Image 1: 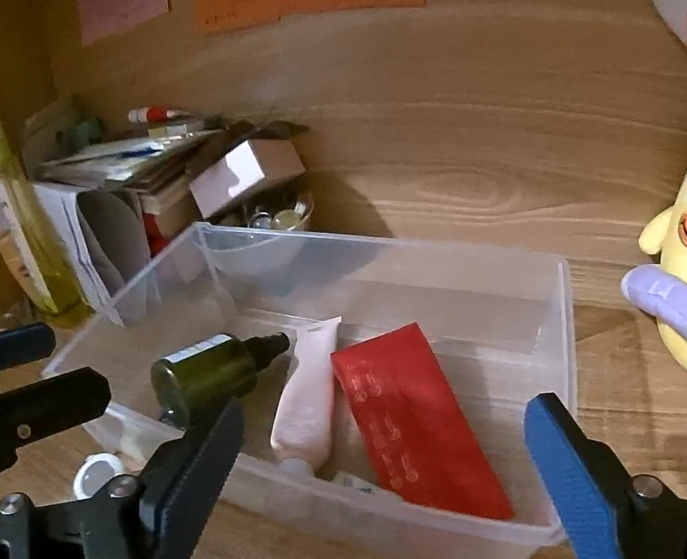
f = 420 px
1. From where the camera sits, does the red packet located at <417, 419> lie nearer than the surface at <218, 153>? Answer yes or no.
Yes
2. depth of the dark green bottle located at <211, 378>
224 millimeters
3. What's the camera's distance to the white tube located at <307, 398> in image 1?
240 millimeters
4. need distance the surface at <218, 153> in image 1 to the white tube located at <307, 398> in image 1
201 millimeters
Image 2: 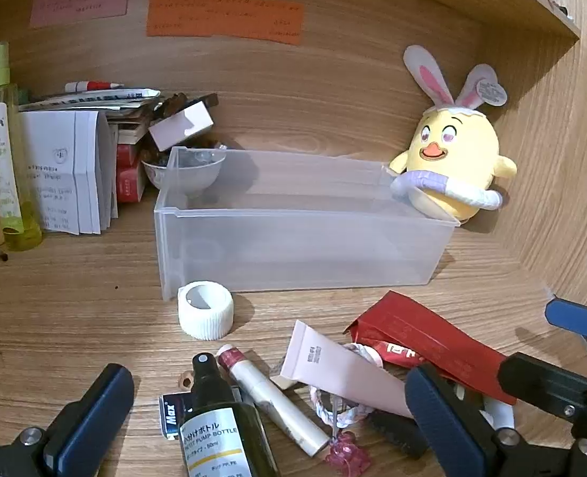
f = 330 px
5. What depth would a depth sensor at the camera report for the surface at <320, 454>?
149 millimeters
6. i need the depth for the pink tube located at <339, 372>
144 millimeters
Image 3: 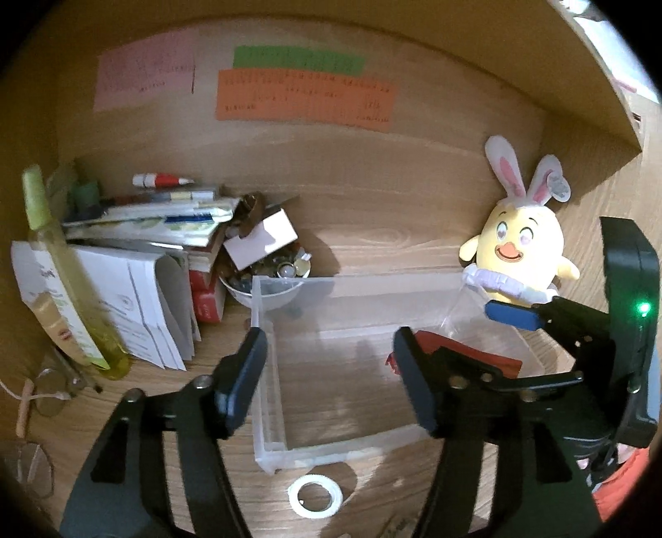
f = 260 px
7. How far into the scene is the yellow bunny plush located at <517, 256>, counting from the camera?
293 millimeters
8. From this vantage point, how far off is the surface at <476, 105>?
271 millimeters
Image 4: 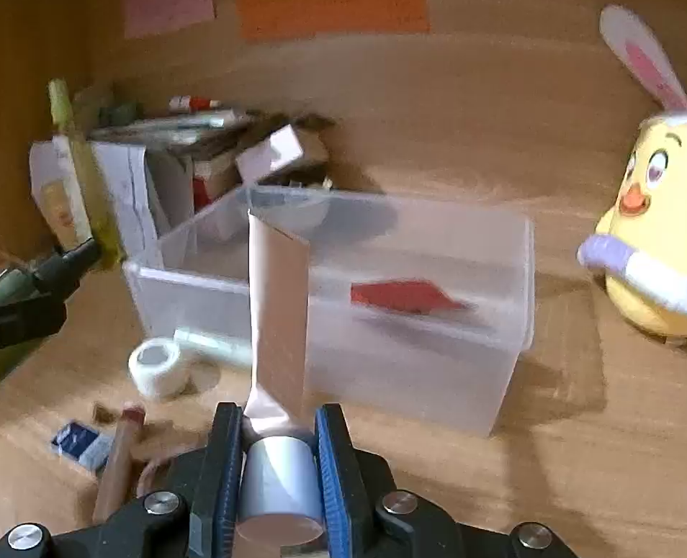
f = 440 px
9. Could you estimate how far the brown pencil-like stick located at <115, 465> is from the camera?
206 millimeters
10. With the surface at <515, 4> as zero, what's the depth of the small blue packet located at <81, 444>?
-109 millimeters
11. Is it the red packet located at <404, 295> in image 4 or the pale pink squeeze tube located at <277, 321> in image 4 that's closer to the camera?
The pale pink squeeze tube
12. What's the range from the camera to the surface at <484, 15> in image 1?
249 millimeters
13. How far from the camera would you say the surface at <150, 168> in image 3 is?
238 millimeters
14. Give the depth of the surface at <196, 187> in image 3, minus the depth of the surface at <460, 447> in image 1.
52 millimeters
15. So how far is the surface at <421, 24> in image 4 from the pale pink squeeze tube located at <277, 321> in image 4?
374 millimeters
